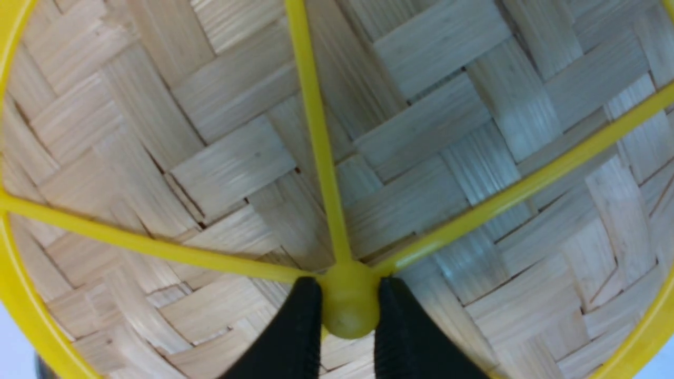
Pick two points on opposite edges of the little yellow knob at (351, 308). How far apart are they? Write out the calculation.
Actual span ≈ 1.9 cm
Opposite edges: (347, 262), (354, 338)
Span in the image = sqrt((354 - 347)^2 + (338 - 262)^2) = 76 px
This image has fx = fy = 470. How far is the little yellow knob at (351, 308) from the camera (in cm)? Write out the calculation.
Distance from the camera = focal length * actual span / span in the image = 470 * 1.9 / 76 = 11.8 cm
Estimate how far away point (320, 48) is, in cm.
10.9
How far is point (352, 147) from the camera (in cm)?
11.8
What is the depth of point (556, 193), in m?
0.12
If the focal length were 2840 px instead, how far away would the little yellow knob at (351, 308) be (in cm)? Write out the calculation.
Distance from the camera = focal length * actual span / span in the image = 2840 * 1.9 / 76 = 71.0 cm
